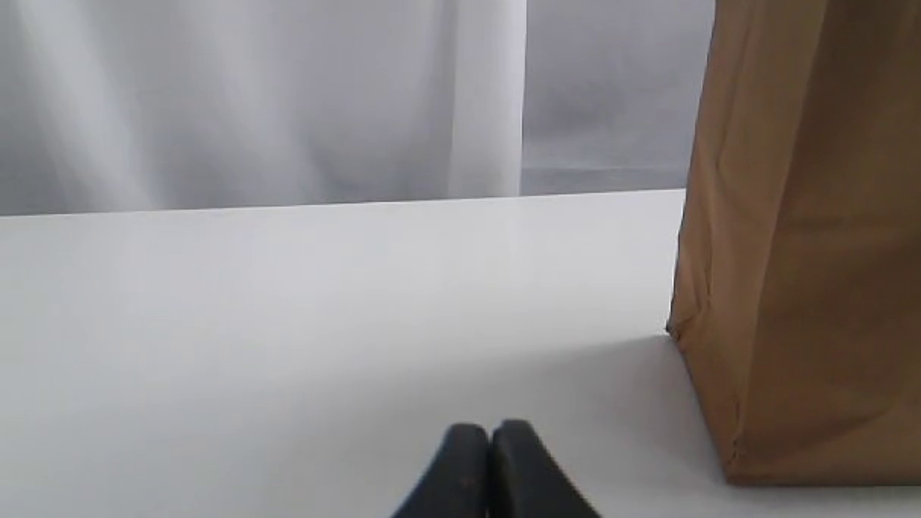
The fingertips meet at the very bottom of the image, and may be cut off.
How far does the hand need to go straight ahead to be even with the bag at pixel column 827, row 234?
A: 29.9 centimetres
B: 49.8 centimetres
C: 18.0 centimetres
D: 10.8 centimetres
-> C
The bag at pixel column 827, row 234 sideways from the fingers: how far?
A: left 13.1 centimetres
B: right 13.1 centimetres
-> B
